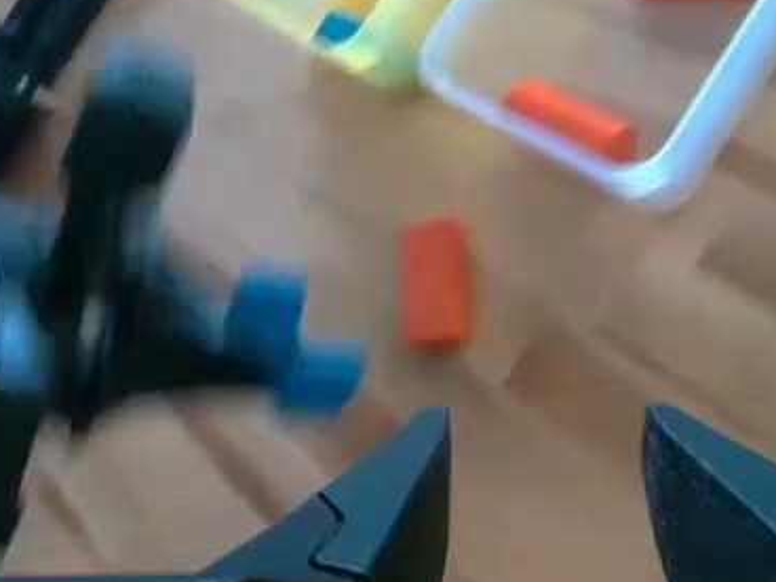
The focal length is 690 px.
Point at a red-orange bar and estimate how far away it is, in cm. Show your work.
Position in the image: (433, 281)
Edges: (436, 220), (436, 353)
Span in pixels = 353 - 220 = 133 px
Real span: about 6.6 cm
Depth = focal length * real span / span in pixels = 690 * 6.6 / 133 = 34.2 cm
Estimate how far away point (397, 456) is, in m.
0.085
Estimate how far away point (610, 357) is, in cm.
30.4
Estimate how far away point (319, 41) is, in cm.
35.3
